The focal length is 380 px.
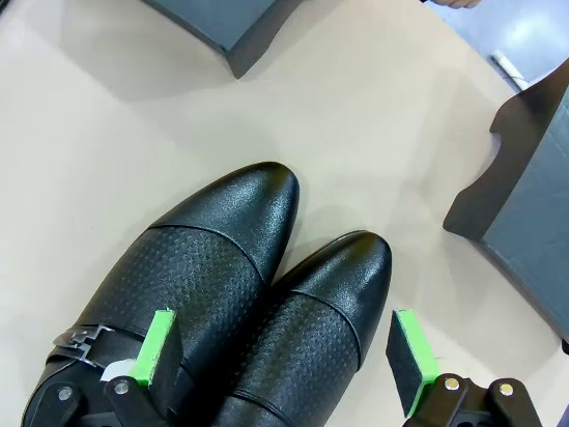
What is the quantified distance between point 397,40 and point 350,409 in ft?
1.034

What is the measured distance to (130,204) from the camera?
249mm

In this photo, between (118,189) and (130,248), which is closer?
(130,248)

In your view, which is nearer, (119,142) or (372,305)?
(372,305)

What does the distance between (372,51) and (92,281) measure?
0.953 ft

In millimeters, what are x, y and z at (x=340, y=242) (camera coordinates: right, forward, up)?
(37, 244, -19)

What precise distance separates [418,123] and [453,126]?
0.124 feet

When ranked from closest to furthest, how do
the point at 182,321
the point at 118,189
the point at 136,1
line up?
the point at 182,321
the point at 118,189
the point at 136,1

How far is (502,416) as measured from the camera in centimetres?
8.7

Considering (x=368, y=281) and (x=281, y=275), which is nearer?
(x=368, y=281)

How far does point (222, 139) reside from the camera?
0.878ft

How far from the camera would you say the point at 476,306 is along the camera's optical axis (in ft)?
0.939

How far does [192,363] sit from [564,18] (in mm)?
2555

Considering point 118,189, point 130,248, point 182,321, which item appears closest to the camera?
point 182,321

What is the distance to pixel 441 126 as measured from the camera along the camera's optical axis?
0.304 meters

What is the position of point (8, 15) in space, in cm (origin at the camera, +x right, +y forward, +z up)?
(-25.5, 24.7, 18.5)

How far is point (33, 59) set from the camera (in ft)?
0.812

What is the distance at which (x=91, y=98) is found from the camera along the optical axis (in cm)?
25.3

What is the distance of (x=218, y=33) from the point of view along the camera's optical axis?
0.704ft

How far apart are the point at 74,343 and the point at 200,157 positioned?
15.3 centimetres

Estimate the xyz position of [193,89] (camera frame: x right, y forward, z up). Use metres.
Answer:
(-0.069, 0.269, 0.094)

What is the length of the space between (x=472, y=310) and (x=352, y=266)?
0.138 m

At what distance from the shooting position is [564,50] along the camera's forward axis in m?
1.526
